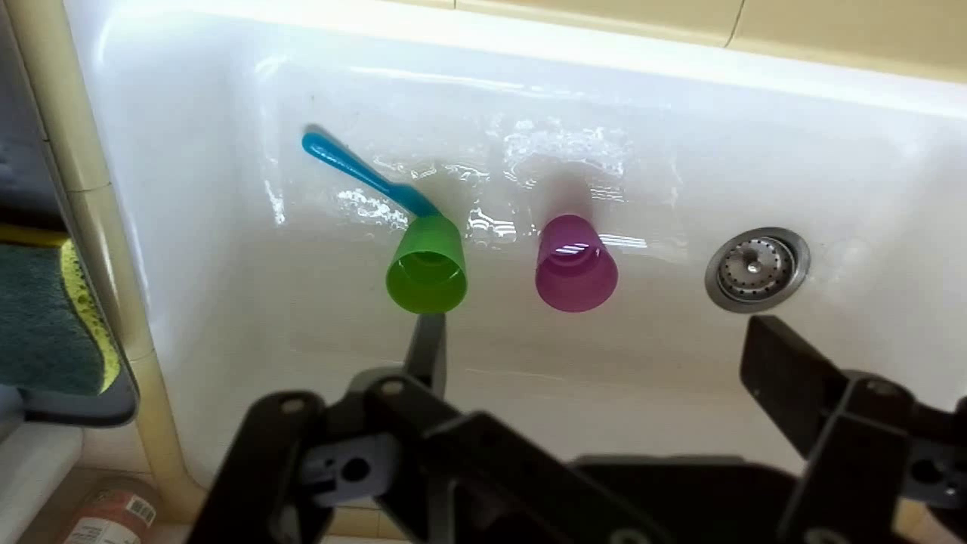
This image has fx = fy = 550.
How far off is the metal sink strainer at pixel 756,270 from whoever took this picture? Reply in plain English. From the lens, the metal sink strainer at pixel 756,270 is about 60.5 cm away.
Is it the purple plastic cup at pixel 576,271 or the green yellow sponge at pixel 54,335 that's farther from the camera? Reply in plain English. Between the purple plastic cup at pixel 576,271 and the green yellow sponge at pixel 54,335, the one lying at greater depth is the purple plastic cup.
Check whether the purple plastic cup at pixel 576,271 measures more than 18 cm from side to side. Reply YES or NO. NO
